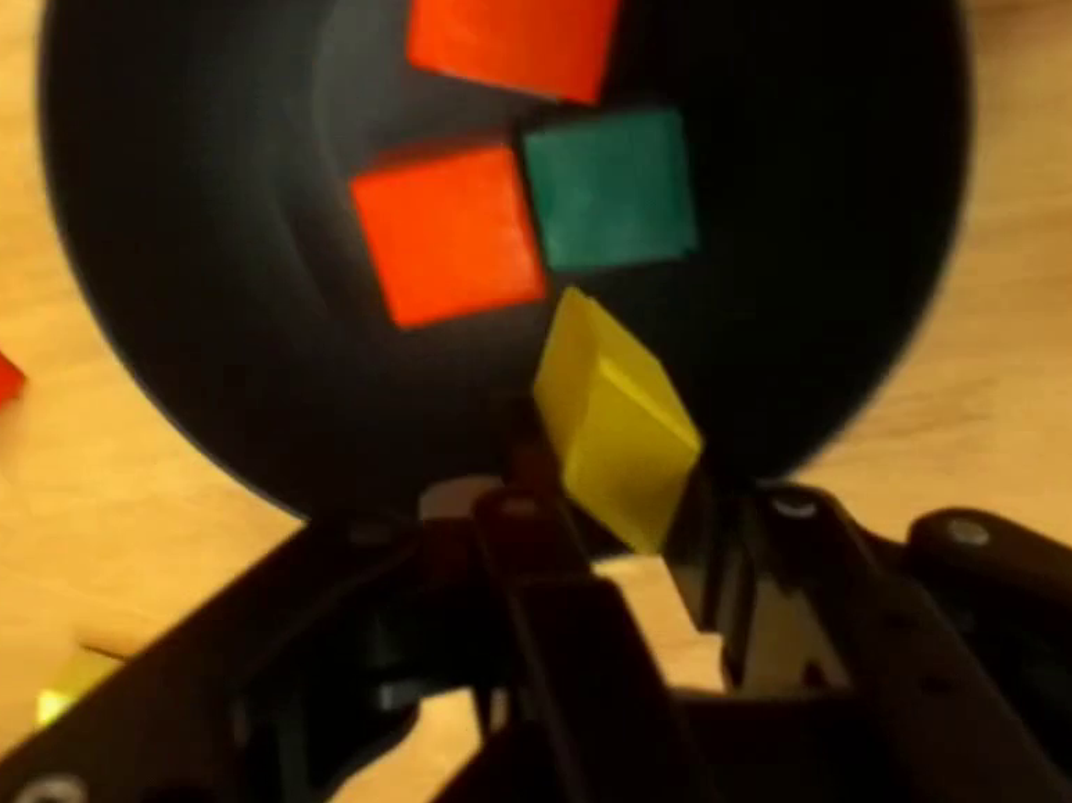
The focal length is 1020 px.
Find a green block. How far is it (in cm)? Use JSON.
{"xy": [610, 187], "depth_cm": 22.1}
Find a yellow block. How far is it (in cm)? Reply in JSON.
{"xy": [624, 423], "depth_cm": 15.1}
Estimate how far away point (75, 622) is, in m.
0.341
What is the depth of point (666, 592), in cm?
30.2
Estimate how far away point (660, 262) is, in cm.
25.0
